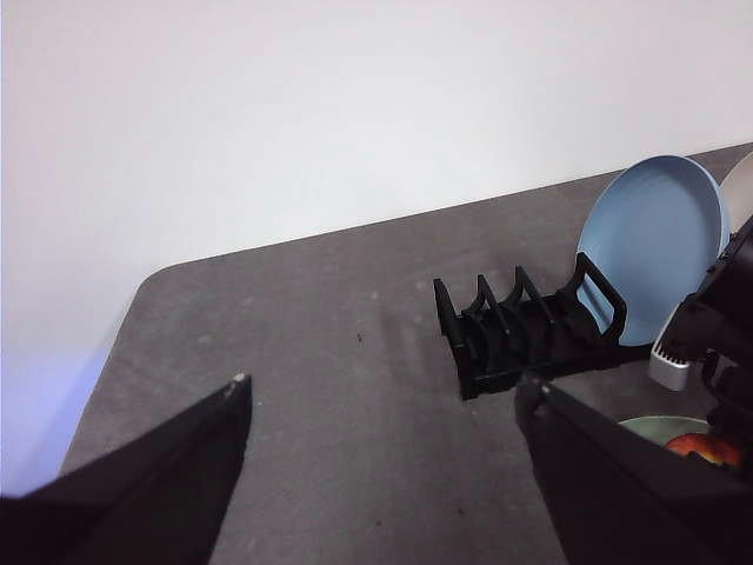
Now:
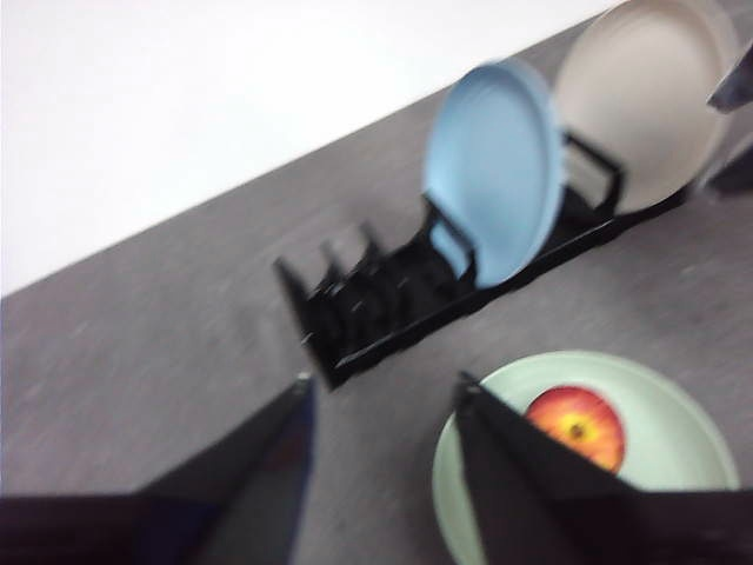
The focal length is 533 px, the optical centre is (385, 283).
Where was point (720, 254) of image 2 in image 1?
out of view
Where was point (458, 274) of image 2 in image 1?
[601, 329]
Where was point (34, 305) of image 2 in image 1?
[210, 274]
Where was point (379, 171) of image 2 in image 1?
[527, 231]
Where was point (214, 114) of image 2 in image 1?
[399, 154]
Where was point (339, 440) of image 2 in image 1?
[466, 443]
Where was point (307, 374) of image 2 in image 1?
[442, 382]
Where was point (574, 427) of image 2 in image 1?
hidden
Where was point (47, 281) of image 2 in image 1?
[223, 259]
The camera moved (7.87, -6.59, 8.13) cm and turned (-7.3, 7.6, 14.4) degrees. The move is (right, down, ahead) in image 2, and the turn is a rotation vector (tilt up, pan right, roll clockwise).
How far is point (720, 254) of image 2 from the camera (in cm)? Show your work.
Match in image 1: out of view, so can't triangulate
Estimated depth ≈ 50.7 cm
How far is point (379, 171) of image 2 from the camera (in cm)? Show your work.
Match in image 1: (527, 231)
Lens distortion: small
With the camera's turn undone = (527, 231) rotated by (7.3, -7.6, -14.4) degrees = (431, 139)
Parallax in x = 431 − 379 = 52 px
Pixels from centre = 431 − 385 = 46 px
Depth = (focal length × move right − pixels from centre × move ahead) / parallax = (533 × 7.87 − 46 × 8.13) / 52 = (4194.71 − 373.98) / 52 = 3820.73 / 52 = 73.5 cm
